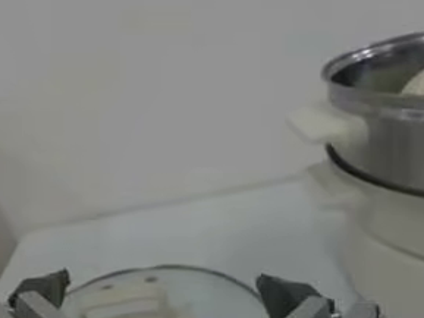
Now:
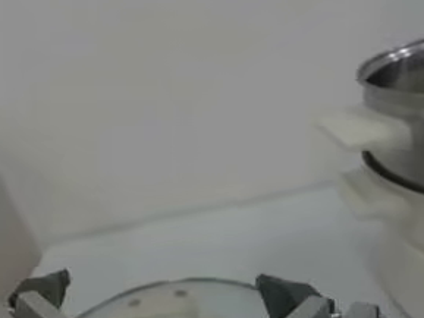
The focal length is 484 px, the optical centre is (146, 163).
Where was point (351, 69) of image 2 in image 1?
[317, 68]
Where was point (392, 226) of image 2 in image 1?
[351, 216]
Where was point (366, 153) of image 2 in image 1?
[329, 147]
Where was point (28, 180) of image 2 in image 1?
[5, 169]
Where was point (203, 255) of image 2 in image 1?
[175, 244]
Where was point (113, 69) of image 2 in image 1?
[91, 61]
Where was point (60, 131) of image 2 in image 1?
[38, 120]
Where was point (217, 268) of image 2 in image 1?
[188, 257]
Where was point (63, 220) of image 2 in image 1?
[39, 208]
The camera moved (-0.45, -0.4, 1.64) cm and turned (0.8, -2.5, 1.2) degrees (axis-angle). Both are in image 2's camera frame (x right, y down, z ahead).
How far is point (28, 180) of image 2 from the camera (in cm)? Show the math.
Same point in image 1: (5, 169)
Lens distortion: small
Corrected for the turn = (5, 169) rotated by (-0.8, 2.5, -1.2) degrees = (28, 178)
Parallax in y = 178 - 180 = -2 px, too small to triangulate
Depth by eye ≈ 75.4 cm
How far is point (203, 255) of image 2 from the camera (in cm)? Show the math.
Same point in image 1: (175, 244)
Lens distortion: small
Corrected for the turn = (175, 244) rotated by (-0.8, 2.5, -1.2) degrees = (198, 250)
Parallax in x = 198 - 203 = -5 px, too small to triangulate
Depth by eye ≈ 62.8 cm
